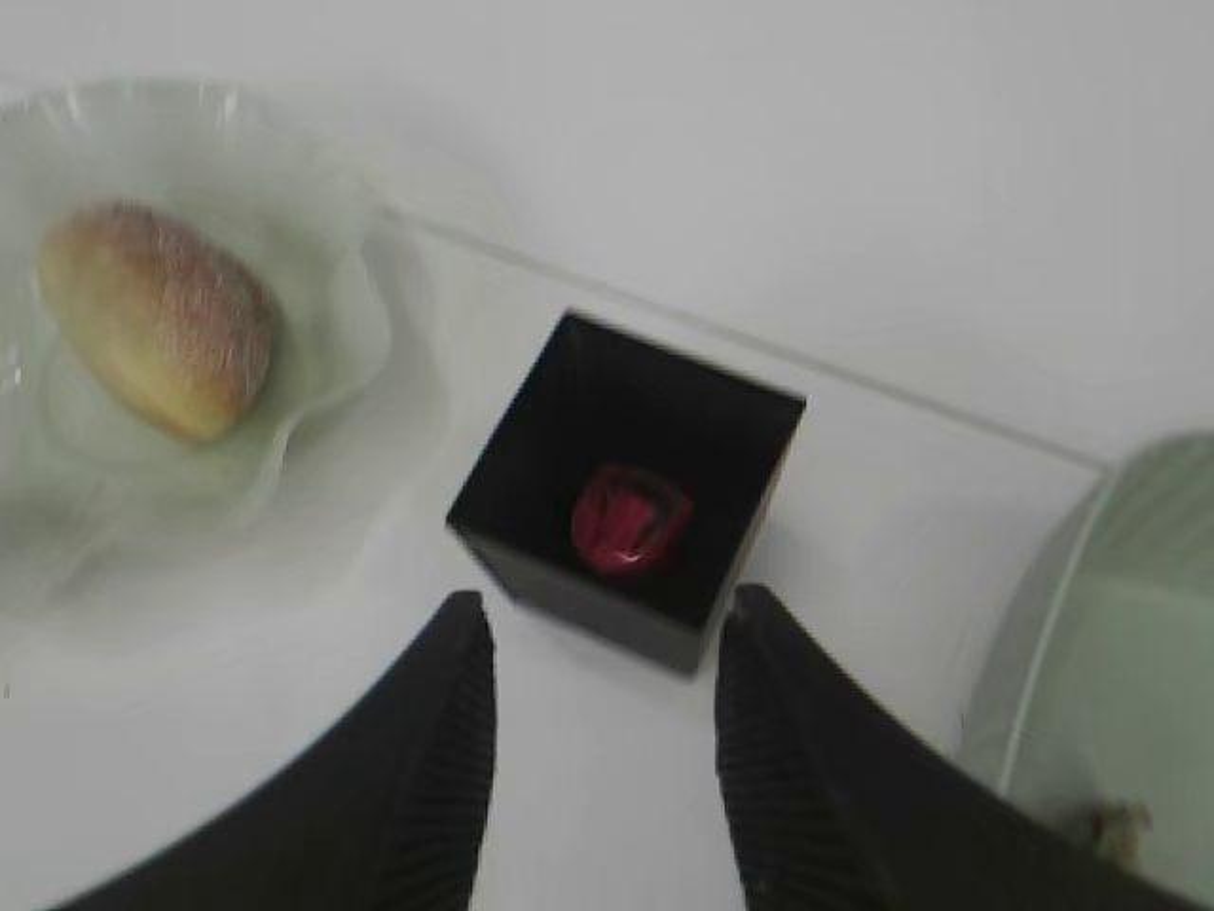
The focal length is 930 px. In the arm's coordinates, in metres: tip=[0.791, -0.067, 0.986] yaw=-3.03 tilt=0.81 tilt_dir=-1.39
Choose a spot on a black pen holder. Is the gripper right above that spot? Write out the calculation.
Black pen holder: pixel (655, 390)
Where the gripper would land: (637, 727)
Error right in the picture ≈ 0.009 m
Error up in the picture ≈ 0.090 m
Picture right, in the arm's axes = (cos(yaw), sin(yaw)) = (cos(-3.03), sin(-3.03)) = (-0.994, -0.111)
Picture up, in the arm's axes = (-sin(yaw), cos(yaw)) = (0.111, -0.994)
Move = error right × picture right + error up × picture up = 0.009 × (-0.994, -0.111) + 0.090 × (0.111, -0.994) = (0.001, -0.090) m
Goal = tip + move = (0.791, -0.067) + (0.001, -0.090) = (0.792, -0.157) m
Distance to move = √(0.001² + (-0.090)²) = 0.090 m
Lined up (within 0.02 m)? 0.090 ≥ 0.02, so no
